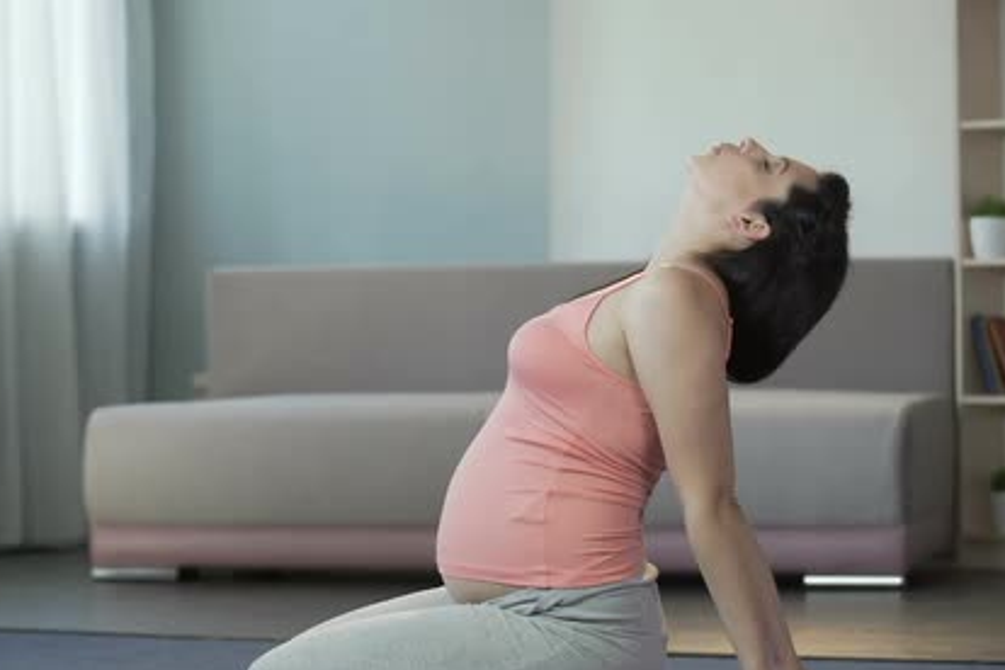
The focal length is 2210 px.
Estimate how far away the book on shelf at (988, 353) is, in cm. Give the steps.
Endpoints: (975, 313), (994, 393)
Actual size ≈ 21.3 cm
Size in the image = √((994 - 975)² + (393 - 313)²) = 82 px
Distance from the camera = focal length × actual size / size in the image = 2210 × 21.3 / 82 = 574.1 cm
